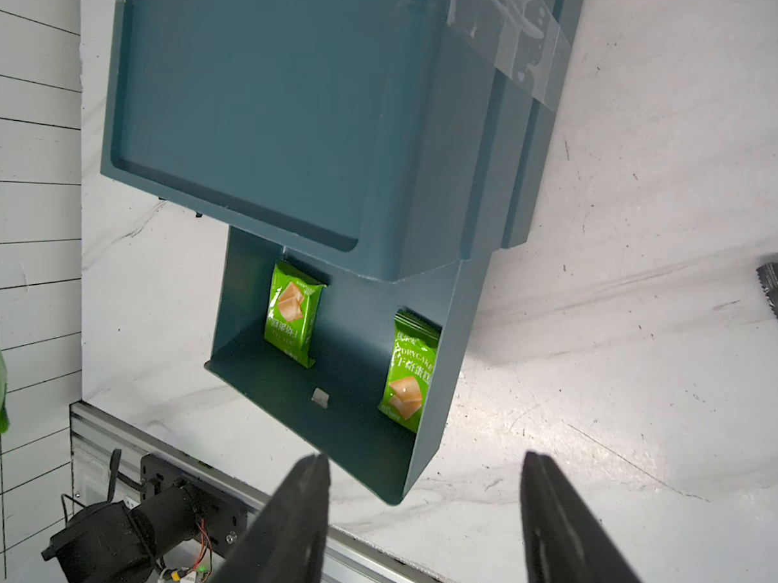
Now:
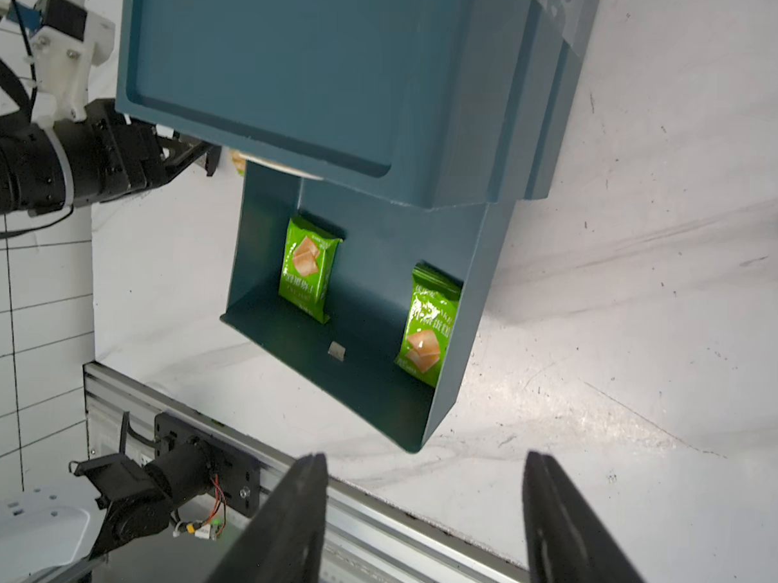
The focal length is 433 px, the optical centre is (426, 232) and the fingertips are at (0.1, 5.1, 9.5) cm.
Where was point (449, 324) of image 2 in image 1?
[430, 371]
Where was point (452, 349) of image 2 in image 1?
[432, 395]
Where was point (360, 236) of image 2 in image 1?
[343, 281]
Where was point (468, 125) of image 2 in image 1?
[427, 200]
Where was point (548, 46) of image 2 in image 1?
[517, 109]
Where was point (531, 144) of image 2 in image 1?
[504, 198]
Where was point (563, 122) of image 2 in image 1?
[538, 171]
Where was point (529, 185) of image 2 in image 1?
[505, 235]
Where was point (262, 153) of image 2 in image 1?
[238, 221]
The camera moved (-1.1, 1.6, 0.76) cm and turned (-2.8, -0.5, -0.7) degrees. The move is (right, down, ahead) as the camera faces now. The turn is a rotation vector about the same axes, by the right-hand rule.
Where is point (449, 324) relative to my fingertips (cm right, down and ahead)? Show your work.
Same point in image 1: (430, 371)
Lens distortion: small, but non-square pixels can throw off triangulation
Depth by eye ≈ 29.5 cm
Right of the camera ≈ 1.6 cm
Down from the camera ≈ 5.8 cm
From the fingertips = (right, down, depth) - fingertips = (1.6, 5.8, 29.5) - (0.1, 5.1, 9.5) = (1.5, 0.7, 20.0) cm
Would the fingertips close on that exact spot? no
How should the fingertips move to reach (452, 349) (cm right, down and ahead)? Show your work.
Same point in image 1: (432, 395)
Lens distortion: small, but non-square pixels can throw off triangulation
Depth by eye ≈ 24.5 cm
Right of the camera ≈ 1.5 cm
Down from the camera ≈ 6.2 cm
From the fingertips = (right, down, depth) - fingertips = (1.5, 6.2, 24.5) - (0.1, 5.1, 9.5) = (1.4, 1.1, 15.0) cm
Would the fingertips close on that exact spot? no
